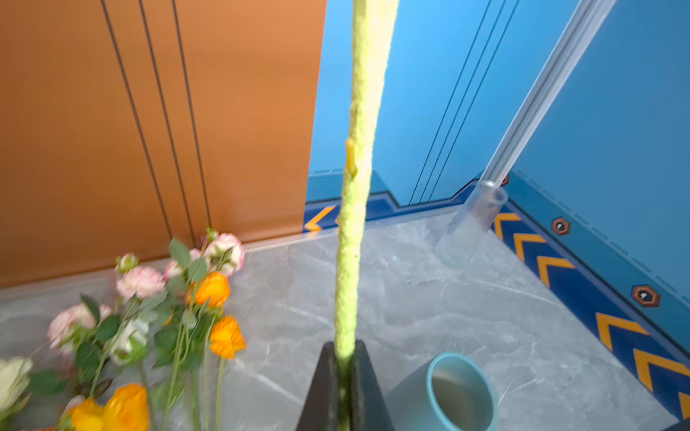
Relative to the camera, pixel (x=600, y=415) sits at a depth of 0.510 metres.
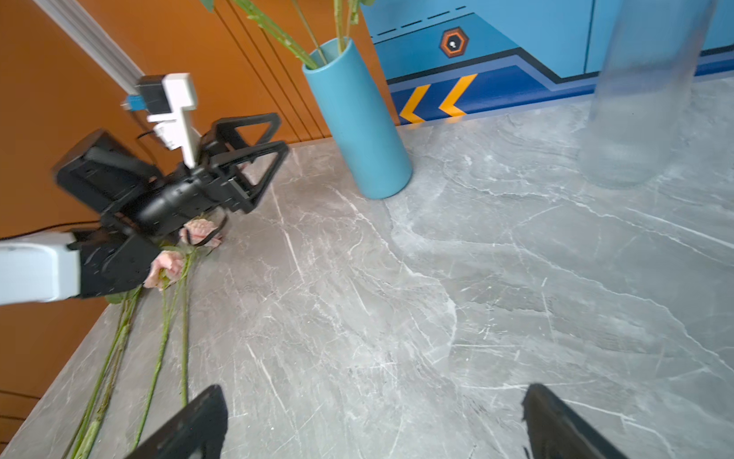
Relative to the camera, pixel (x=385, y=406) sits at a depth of 0.326 metres.
